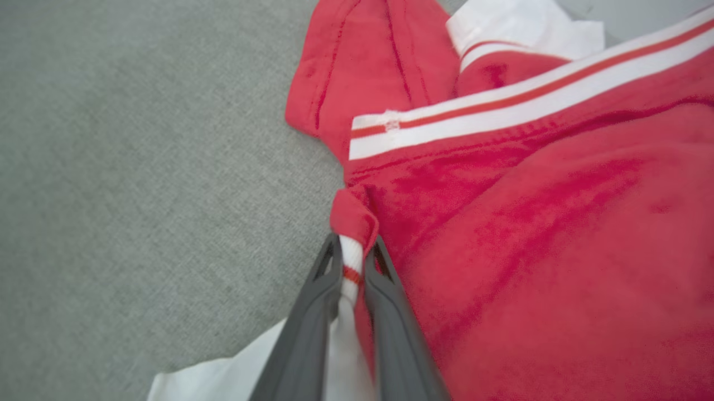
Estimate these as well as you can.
1. How far apart are the point at [591, 81] and the point at [271, 267] in real space, point to point (inches)? Reply in plain English.
A straight line from the point at [591, 81] to the point at [271, 267] would be 5.6 in long.
2. What depth does the camera see the point at [318, 104] at (inches)? Reply in plain English.
From the viewpoint of this photo, the point at [318, 104] is 4.9 in away.
3. Estimate the camera's range to the point at [104, 185]. Use inches. Reply in plain English.
The point at [104, 185] sits 4.6 in from the camera.
